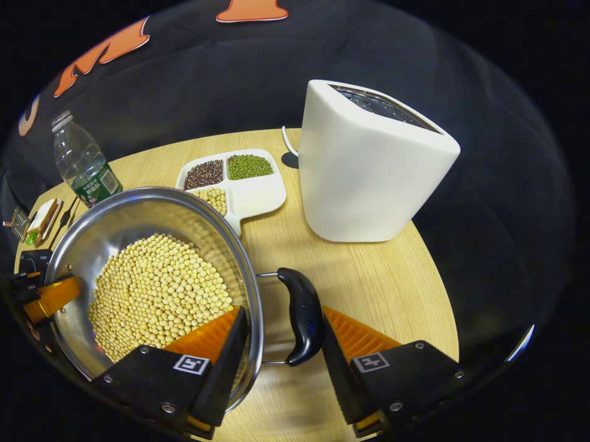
Question: Quick one: the surface at <220, 320> nearer the lens than the pot located at <142, 209>?
Answer: Yes.

Question: Range to the surface at <295, 356>?
Answer: Approx. 0.095 meters.

Question: Estimate how far from the lens the surface at <259, 301> is.
Answer: Approx. 0.109 meters.

Question: Is the white appliance located at <369, 166> in excess of 0.08 meters from the lens?
Answer: Yes.

Question: How much is the distance from the white appliance located at <369, 166> to the pot located at <142, 209>?
Answer: Approx. 0.217 meters.

Question: The surface at <232, 224> or the surface at <171, 310>: which one is nearer the camera?
Answer: The surface at <171, 310>.

